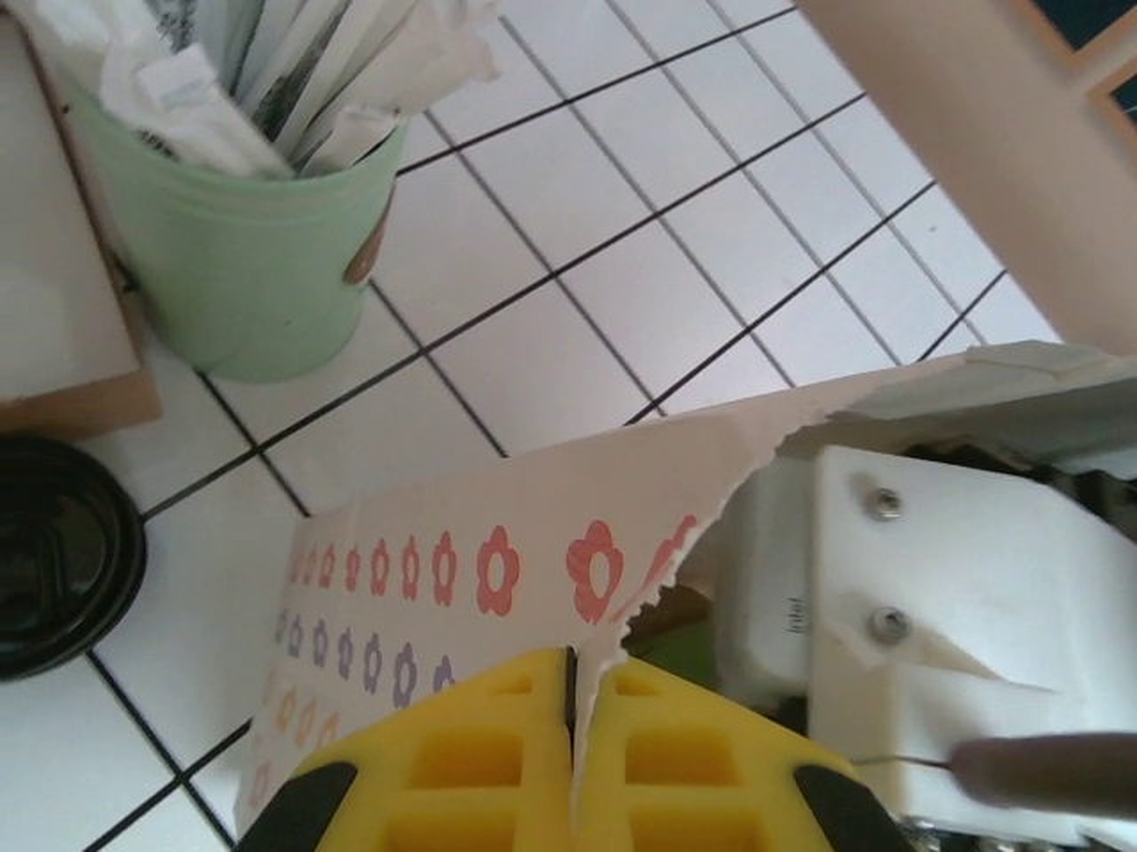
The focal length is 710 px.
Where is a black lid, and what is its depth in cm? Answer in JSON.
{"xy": [73, 536], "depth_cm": 27.7}
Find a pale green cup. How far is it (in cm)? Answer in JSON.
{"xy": [238, 265], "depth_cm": 24.7}
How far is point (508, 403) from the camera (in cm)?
39.0
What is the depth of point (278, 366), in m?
0.33
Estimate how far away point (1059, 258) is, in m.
0.64
